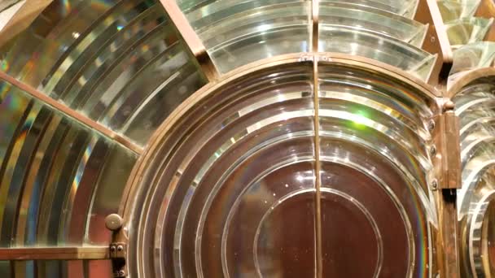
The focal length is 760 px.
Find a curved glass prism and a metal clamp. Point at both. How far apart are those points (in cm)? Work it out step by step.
Curved glass prism: at (375, 53), depth ≈ 169.6 cm
Metal clamp: at (447, 148), depth ≈ 159.2 cm
Difference across the image ≈ 24.8 cm
Depth difference = 169.6 - 159.2 = 10.4 cm
Total distance = sqrt(difference across the image^2 + depth difference^2) = sqrt(24.8^2 + 10.4^2) = 26.9 cm
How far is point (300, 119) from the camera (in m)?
1.639
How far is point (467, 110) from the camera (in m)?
1.769
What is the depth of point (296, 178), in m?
1.610
